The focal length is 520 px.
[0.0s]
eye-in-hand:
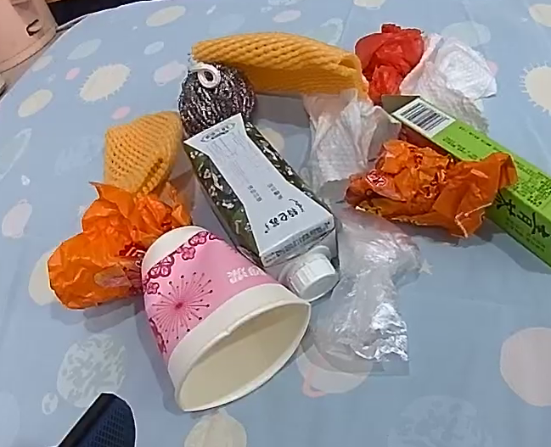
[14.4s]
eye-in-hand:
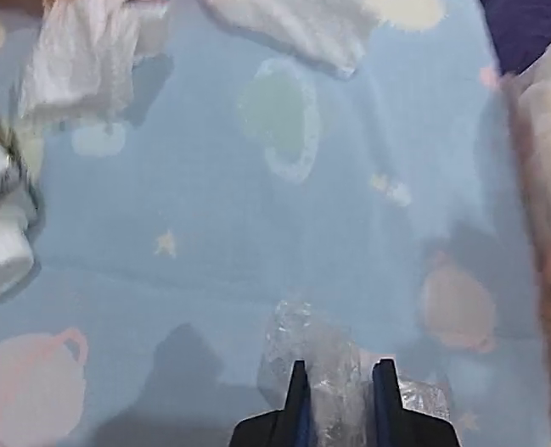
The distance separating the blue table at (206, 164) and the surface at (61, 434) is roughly twelve centimetres.
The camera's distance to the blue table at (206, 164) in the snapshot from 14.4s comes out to twenty-two centimetres.
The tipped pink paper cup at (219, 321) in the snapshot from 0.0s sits twenty-five centimetres from the camera.
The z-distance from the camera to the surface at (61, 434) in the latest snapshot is sixteen centimetres.
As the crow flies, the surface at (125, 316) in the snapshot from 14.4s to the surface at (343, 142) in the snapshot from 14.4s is twelve centimetres.
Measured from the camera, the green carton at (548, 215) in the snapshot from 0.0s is twenty-six centimetres away.
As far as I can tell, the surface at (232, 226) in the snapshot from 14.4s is twenty centimetres from the camera.
